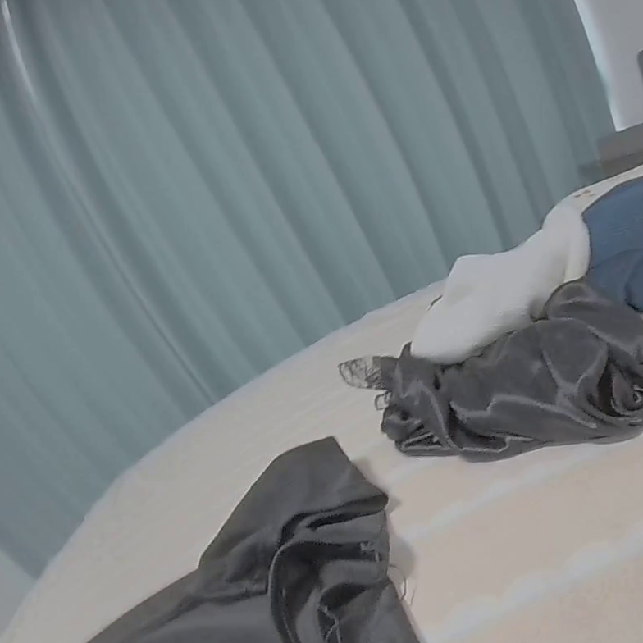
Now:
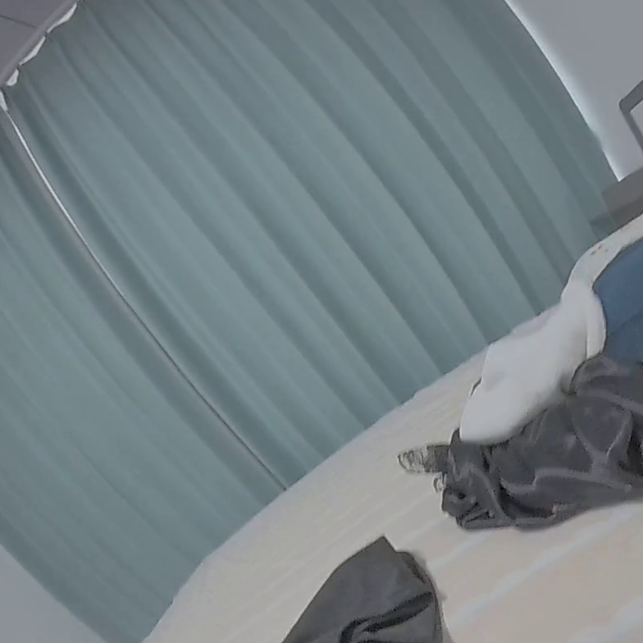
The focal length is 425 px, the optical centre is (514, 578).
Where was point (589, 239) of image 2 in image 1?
[574, 184]
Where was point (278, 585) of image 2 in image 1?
[195, 503]
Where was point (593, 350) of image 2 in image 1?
[572, 277]
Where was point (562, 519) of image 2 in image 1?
[515, 451]
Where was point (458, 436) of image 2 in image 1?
[408, 351]
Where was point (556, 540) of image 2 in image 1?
[507, 472]
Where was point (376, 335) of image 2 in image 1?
[333, 248]
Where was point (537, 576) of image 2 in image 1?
[483, 509]
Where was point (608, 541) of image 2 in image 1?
[566, 479]
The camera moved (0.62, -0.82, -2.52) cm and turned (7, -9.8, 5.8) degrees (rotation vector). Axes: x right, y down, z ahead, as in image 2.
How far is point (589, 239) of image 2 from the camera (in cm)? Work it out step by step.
In image 1: (574, 184)
Lens distortion: too large to triangulate
Depth ≈ 129.6 cm
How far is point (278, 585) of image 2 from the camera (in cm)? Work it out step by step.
In image 1: (195, 503)
Lens distortion: too large to triangulate
Depth ≈ 55.1 cm
